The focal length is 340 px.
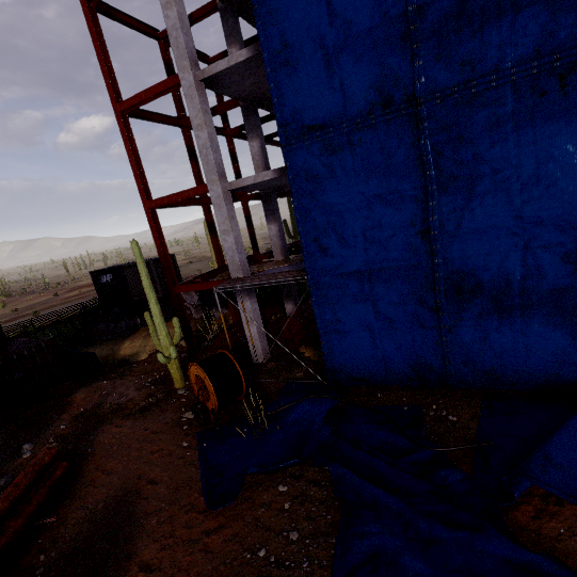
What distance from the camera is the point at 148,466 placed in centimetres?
974

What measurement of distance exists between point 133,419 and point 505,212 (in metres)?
13.7

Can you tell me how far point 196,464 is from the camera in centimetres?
934

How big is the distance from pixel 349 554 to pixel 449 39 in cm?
1103

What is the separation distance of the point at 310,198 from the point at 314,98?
8.71 feet

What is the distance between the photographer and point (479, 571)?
5063mm

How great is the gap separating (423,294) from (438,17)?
666 centimetres

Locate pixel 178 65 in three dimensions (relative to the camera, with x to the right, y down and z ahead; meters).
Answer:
(-4.02, -8.18, 13.17)

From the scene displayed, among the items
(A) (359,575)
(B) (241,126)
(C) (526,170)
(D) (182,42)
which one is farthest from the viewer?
(B) (241,126)

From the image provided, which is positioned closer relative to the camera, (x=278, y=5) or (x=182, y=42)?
(x=278, y=5)

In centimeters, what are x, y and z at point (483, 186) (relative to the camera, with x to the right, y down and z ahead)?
(488, -254, 848)

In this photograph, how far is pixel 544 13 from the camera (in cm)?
725

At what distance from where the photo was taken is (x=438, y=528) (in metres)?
5.84

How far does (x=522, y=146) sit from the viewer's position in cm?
795

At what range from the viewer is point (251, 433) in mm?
10137

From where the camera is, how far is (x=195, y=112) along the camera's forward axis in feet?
43.9

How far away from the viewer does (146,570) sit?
653cm

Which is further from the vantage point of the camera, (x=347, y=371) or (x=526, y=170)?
(x=347, y=371)

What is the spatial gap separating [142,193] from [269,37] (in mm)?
8871

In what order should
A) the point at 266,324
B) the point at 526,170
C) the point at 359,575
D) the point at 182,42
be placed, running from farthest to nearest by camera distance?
the point at 266,324
the point at 182,42
the point at 526,170
the point at 359,575

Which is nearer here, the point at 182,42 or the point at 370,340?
the point at 370,340

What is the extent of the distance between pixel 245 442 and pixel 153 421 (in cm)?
436

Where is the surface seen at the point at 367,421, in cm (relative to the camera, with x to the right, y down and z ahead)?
(223, 377, 936)
